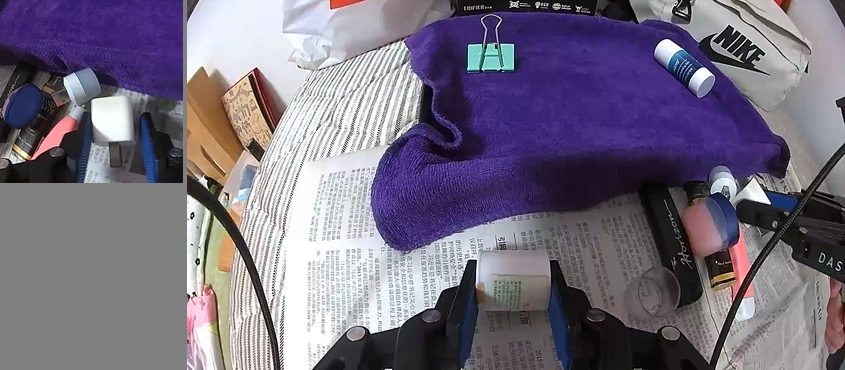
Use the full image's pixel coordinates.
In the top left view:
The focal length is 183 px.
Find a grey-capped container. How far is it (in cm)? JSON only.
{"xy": [82, 87], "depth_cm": 12.4}
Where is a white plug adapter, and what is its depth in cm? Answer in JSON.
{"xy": [112, 121], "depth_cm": 10.4}
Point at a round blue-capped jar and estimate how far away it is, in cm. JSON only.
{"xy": [23, 106], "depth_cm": 11.6}
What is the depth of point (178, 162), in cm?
7.0
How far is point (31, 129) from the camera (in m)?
0.125
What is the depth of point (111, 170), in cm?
11.3
